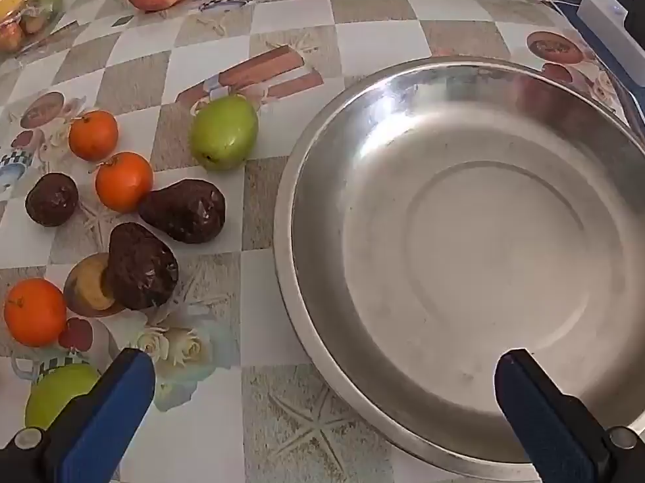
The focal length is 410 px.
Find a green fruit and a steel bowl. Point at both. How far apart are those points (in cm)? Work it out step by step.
Green fruit: pixel (223, 133), depth ≈ 20.5 cm
Steel bowl: pixel (464, 210), depth ≈ 20.9 cm
Difference in the image plane ≈ 13.5 cm
Depth difference = 20.9 - 20.5 = 0.4 cm
Distance = √(difference in the image plane² + depth difference²) = √(13.5² + 0.4²) = 13.5 cm
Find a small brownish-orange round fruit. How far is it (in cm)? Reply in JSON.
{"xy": [95, 130], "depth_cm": 22.6}
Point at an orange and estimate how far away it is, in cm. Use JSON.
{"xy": [36, 314], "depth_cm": 16.7}
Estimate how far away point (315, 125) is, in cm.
20.0
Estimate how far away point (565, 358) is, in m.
0.166
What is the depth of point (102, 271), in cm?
18.5
